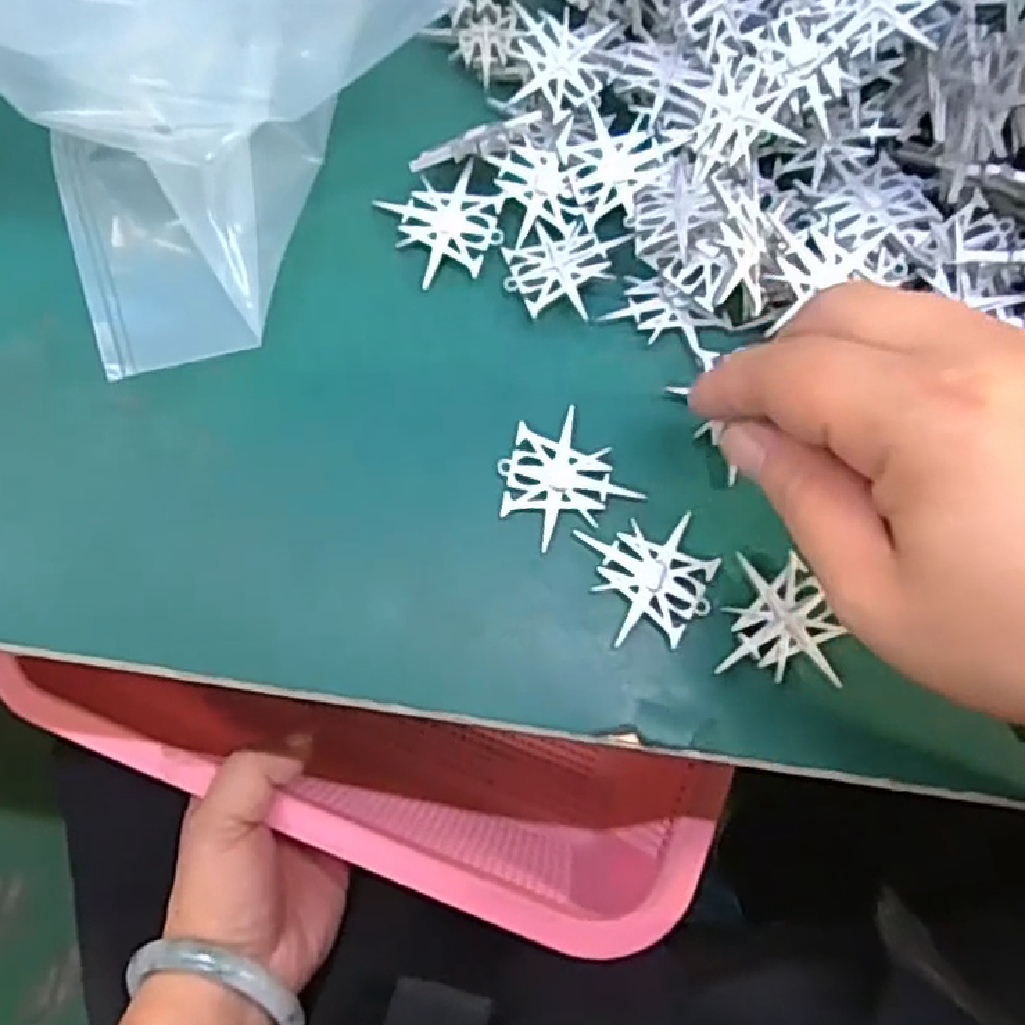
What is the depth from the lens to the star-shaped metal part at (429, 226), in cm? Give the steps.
Edges: (397, 242), (502, 199)
Actual span across the view ~ 3.5 cm
Span in pixels = sqrt((502 - 397)**2 + (242 - 199)**2) = 113 px
Focal length ~ 900 px
Depth = focal length * actual span / span in pixels = 900 * 3.5 / 113 = 27.9 cm
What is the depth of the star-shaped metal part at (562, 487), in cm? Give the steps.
Edges: (498, 512), (609, 452)
Actual span across the view ~ 3.6 cm
Span in pixels = sqrt((609 - 498)**2 + (512 - 452)**2) = 126 px
Depth = focal length * actual span / span in pixels = 900 * 3.6 / 126 = 25.7 cm
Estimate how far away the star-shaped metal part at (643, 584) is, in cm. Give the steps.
Edges: (572, 531), (708, 614)
Actual span across the view ~ 4.5 cm
Span in pixels = sqrt((708 - 572)**2 + (614 - 531)**2) = 159 px
Depth = focal length * actual span / span in pixels = 900 * 4.5 / 159 = 25.5 cm
